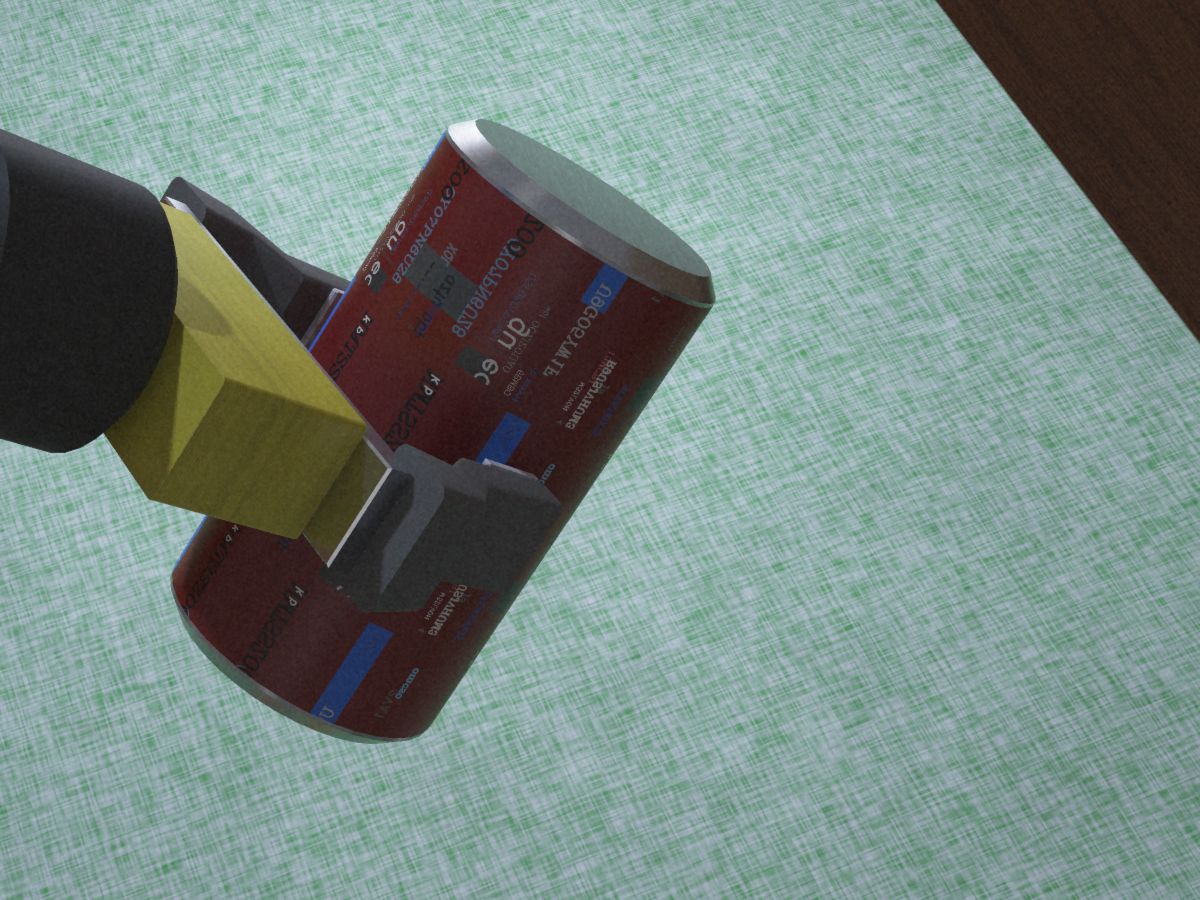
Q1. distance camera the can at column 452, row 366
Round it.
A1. about 42 cm

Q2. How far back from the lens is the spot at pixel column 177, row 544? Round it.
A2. about 85 cm

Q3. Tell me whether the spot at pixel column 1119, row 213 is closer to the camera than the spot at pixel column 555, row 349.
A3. no

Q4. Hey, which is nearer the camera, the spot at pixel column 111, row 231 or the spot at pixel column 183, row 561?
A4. the spot at pixel column 111, row 231

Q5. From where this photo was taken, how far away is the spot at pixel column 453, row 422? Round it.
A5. about 43 cm

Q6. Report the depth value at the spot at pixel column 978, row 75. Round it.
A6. about 101 cm

